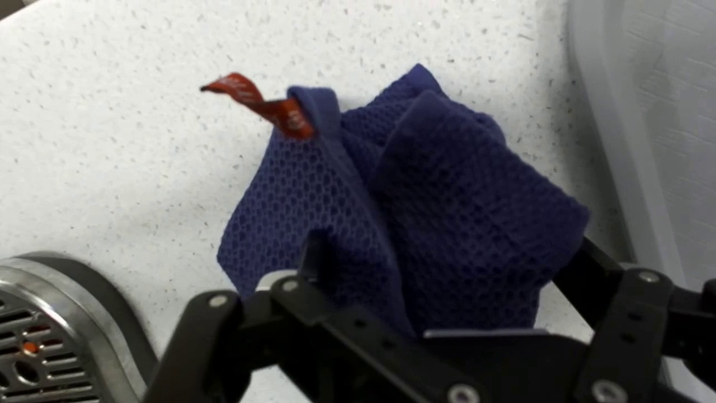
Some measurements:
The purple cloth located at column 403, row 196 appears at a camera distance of 13.9 cm.
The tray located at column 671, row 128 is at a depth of 16.7 cm.
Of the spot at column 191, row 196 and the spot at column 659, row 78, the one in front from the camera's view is the spot at column 659, row 78.
